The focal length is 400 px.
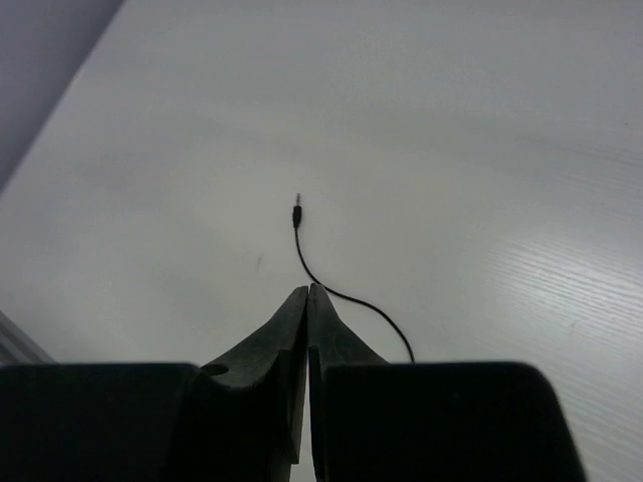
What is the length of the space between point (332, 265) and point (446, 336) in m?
0.107

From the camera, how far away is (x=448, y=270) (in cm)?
30.1

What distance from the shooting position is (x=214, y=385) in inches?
1.54

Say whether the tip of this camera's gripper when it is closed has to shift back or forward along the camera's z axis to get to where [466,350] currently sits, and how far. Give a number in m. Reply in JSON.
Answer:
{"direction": "forward", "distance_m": 0.130}

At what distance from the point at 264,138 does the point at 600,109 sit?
0.959 feet

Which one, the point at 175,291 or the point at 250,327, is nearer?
the point at 250,327

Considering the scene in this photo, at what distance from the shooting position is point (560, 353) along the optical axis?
25.9 centimetres

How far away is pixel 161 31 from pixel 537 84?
0.474m

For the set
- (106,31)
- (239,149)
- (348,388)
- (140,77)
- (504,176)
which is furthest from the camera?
(106,31)

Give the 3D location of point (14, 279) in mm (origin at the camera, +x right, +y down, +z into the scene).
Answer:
(-373, 43, 474)

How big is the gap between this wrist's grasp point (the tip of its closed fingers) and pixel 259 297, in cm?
20.9

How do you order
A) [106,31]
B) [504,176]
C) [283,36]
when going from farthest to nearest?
[106,31] > [283,36] > [504,176]

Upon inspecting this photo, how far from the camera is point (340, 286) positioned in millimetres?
327

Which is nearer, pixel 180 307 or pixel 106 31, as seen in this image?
pixel 180 307

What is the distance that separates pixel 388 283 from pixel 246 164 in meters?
0.194

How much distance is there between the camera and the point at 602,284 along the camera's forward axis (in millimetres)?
263

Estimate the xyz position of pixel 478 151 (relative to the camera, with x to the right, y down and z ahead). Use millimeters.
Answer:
(127, -76, 323)

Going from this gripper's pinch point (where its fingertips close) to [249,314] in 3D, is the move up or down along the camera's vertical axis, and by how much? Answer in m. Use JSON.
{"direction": "down", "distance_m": 0.043}

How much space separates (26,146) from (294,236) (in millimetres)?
510

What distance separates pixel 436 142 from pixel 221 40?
31.0 cm

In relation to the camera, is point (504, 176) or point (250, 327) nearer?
point (504, 176)

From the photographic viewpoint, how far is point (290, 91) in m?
0.416

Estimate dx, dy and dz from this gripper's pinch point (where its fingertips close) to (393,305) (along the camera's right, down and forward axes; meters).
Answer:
(0.059, 0.029, 0.158)

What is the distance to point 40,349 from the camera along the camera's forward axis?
0.423m

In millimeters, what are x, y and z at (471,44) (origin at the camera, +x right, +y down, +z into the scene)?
(135, -181, 358)

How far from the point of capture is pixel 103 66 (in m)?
0.554

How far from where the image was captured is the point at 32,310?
446mm
